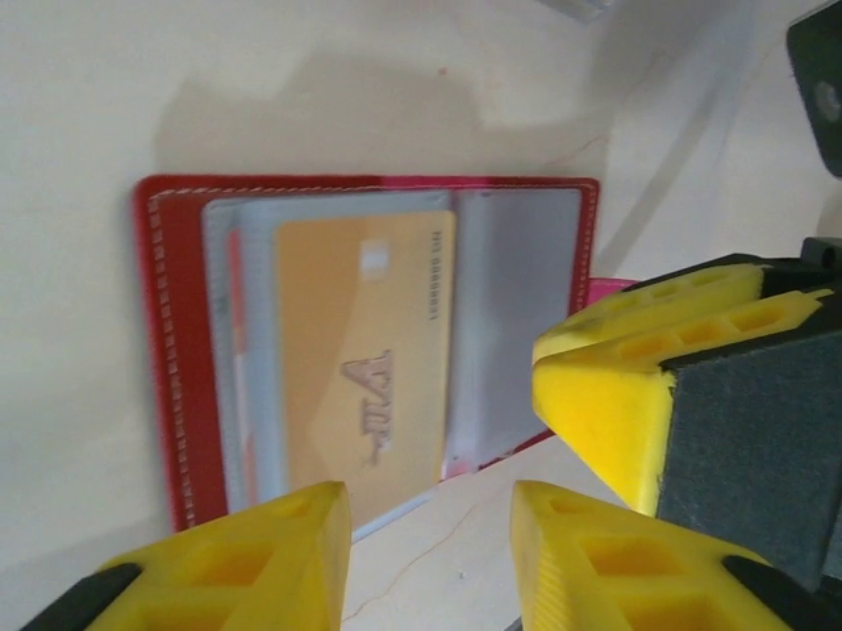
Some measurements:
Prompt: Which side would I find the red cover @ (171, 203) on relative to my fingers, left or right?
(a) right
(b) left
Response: b

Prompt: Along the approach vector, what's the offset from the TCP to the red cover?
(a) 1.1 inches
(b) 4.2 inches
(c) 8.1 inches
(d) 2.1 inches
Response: a

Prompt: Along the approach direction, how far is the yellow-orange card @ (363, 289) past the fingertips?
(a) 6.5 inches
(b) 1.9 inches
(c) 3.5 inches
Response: b

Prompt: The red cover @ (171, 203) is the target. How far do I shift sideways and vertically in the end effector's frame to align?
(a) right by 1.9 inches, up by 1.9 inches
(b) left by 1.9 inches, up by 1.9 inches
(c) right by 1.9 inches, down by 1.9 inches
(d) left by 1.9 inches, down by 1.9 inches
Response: b

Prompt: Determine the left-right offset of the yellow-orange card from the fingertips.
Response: left by 0.6 inches

